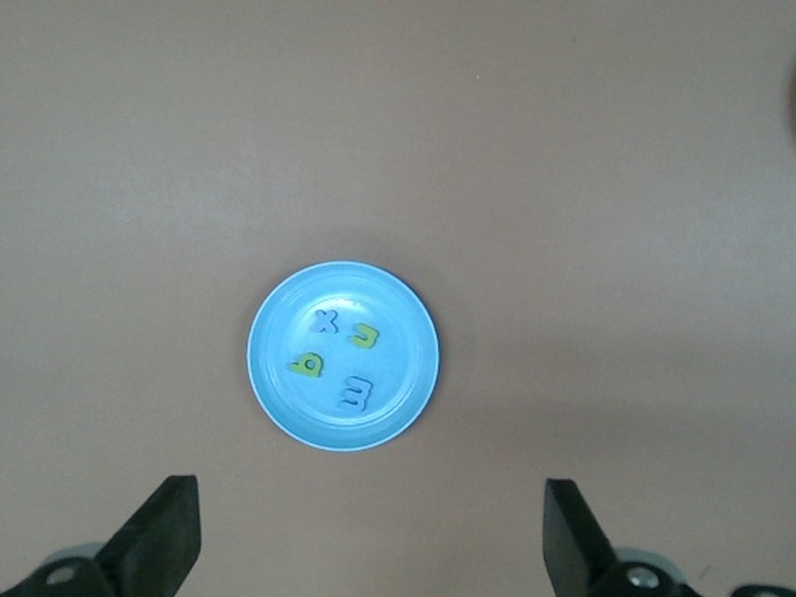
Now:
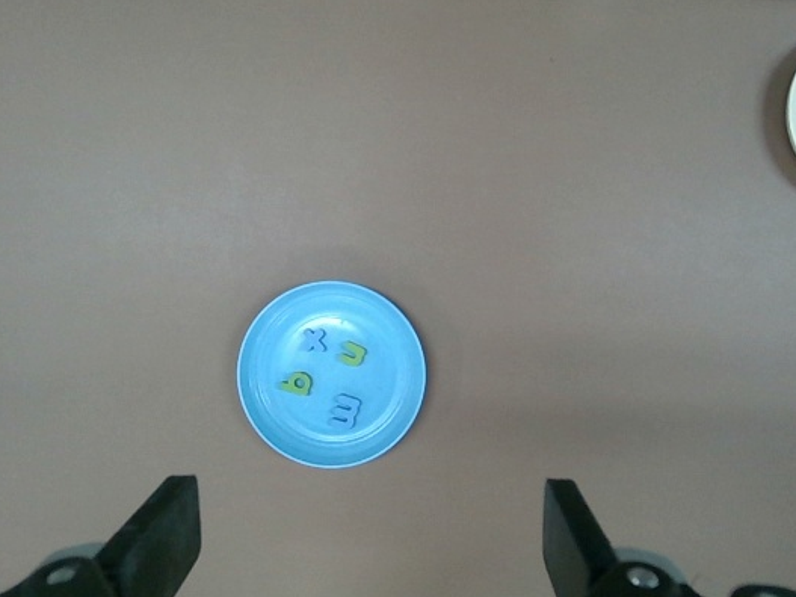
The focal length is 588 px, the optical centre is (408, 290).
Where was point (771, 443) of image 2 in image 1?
[786, 435]
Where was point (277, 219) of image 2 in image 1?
[290, 197]
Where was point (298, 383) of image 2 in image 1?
[308, 364]
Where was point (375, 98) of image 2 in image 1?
[392, 75]
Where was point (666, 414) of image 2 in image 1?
[681, 404]
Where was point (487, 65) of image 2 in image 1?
[507, 43]
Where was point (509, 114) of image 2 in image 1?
[530, 94]
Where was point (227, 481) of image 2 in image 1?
[235, 462]
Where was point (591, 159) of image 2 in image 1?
[612, 142]
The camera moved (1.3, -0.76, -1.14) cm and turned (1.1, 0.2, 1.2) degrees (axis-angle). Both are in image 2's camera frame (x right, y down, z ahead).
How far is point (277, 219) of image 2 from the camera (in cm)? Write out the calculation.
Same point in image 1: (290, 197)
Lens distortion: small
Corrected for the turn = (290, 197) rotated by (-1.1, -0.2, -1.2) degrees = (286, 211)
Parallax in x = 286 - 277 = 9 px, too small to triangulate
Depth by eye: about 64.1 cm
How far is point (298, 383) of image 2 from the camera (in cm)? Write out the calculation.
Same point in image 1: (308, 364)
Lens distortion: small
Corrected for the turn = (308, 364) rotated by (-1.1, -0.2, -1.2) degrees = (307, 378)
Parallax in x = 307 - 298 = 9 px, too small to triangulate
Depth by eye: about 63.8 cm
